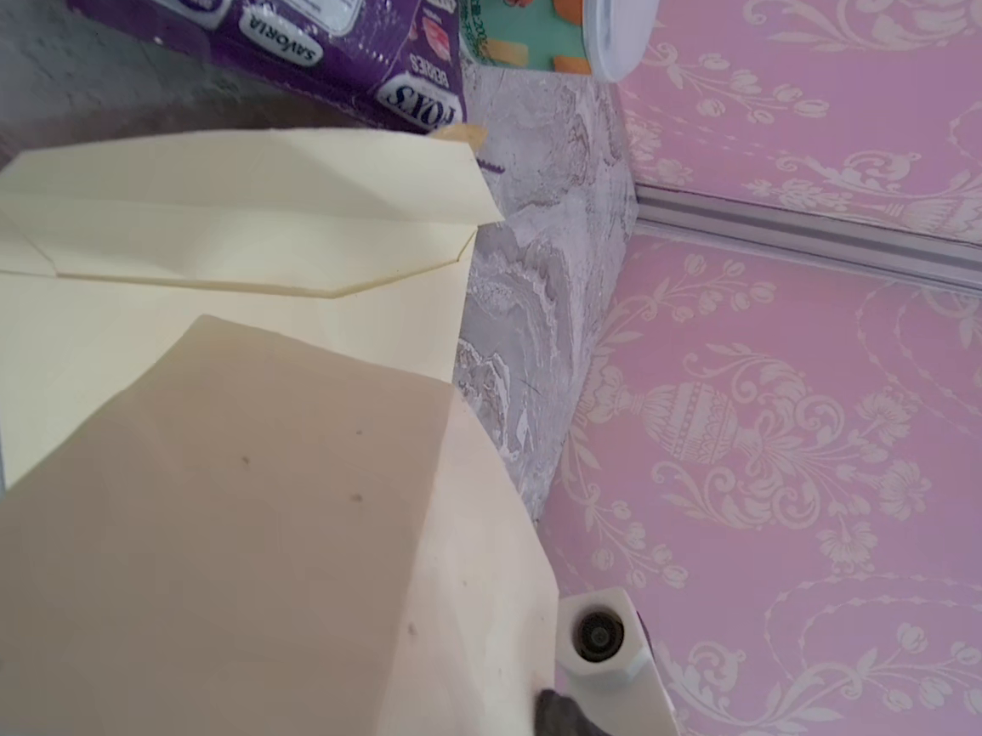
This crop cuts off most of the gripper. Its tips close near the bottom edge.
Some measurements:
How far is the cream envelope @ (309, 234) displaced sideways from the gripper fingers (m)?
0.059 to the left
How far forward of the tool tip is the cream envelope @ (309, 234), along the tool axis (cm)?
14.4
